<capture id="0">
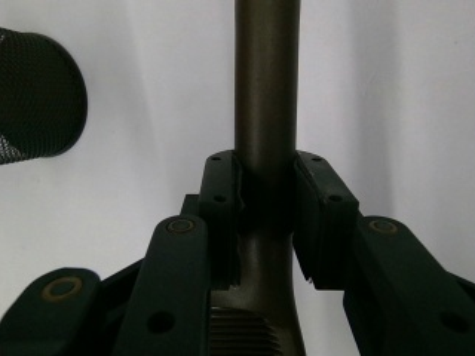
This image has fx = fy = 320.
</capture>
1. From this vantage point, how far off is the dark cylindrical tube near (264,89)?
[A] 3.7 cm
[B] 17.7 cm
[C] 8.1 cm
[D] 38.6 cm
C
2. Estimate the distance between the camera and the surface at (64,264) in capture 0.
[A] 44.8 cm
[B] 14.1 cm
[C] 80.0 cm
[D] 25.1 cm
D
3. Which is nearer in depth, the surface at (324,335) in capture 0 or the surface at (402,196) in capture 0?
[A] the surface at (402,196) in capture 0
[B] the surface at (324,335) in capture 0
A
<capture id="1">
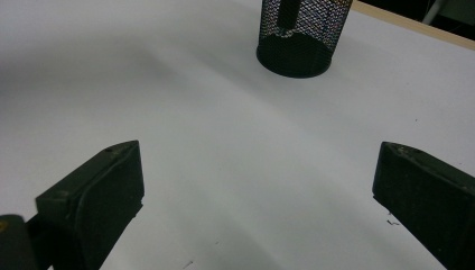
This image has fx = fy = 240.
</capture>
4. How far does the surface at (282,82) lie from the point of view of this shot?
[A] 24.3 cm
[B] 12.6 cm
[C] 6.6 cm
A
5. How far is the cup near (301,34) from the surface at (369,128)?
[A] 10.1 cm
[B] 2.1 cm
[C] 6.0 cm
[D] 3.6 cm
A
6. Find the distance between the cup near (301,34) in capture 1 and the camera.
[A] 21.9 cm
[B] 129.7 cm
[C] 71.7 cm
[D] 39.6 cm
A
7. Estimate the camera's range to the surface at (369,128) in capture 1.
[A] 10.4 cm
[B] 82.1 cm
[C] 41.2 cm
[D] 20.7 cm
D
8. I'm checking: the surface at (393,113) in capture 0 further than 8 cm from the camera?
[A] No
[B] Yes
B
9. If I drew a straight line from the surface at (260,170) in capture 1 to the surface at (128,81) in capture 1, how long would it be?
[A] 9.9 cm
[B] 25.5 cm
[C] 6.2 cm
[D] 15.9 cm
D
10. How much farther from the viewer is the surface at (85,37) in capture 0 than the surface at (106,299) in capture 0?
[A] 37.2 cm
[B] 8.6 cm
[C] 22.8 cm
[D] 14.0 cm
D
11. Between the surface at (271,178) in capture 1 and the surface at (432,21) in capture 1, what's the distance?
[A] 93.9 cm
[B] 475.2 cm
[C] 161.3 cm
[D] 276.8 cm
C
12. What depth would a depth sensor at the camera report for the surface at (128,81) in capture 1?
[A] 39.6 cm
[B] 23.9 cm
B
